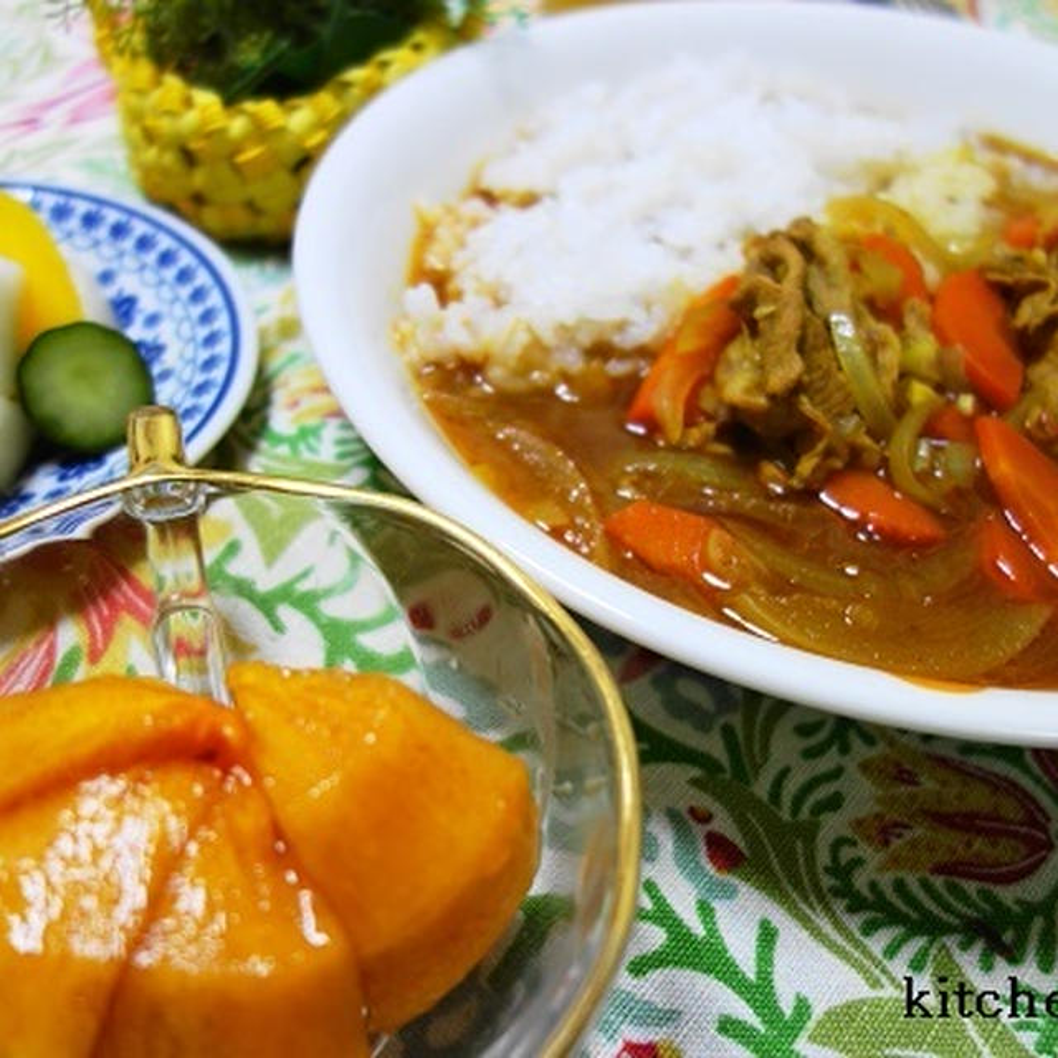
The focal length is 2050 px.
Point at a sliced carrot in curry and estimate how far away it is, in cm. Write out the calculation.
Position in the image: (686, 362)
Opposite edges: (648, 427), (736, 276)
Span in the image = sqrt((736 - 648)**2 + (427 - 276)**2) = 175 px
Actual span ~ 3.7 cm
Distance from the camera = focal length * actual span / span in the image = 2050 * 3.7 / 175 = 43.3 cm
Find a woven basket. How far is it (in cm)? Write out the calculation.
Position in the image: (240, 138)
Opposite edges: (131, 157), (455, 38)
Span in the image = sqrt((455 - 131)**2 + (157 - 38)**2) = 345 px
Actual span ~ 8.3 cm
Distance from the camera = focal length * actual span / span in the image = 2050 * 8.3 / 345 = 49.3 cm
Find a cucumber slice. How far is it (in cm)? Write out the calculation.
Position in the image: (83, 386)
Opposite edges: (19, 366), (151, 402)
Span in the image = sqrt((151 - 19)**2 + (402 - 366)**2) = 137 px
Actual span ~ 2.9 cm
Distance from the camera = focal length * actual span / span in the image = 2050 * 2.9 / 137 = 43.4 cm
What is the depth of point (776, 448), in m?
0.428
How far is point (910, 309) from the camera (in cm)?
44.4
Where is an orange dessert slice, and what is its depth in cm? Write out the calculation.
Position in the image: (394, 822)
Opposite edges: (301, 673), (476, 961)
Span in the image = sqrt((476 - 301)**2 + (961 - 673)**2) = 337 px
Actual span ~ 5.1 cm
Distance from the camera = focal length * actual span / span in the image = 2050 * 5.1 / 337 = 31.0 cm
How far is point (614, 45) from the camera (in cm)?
54.8
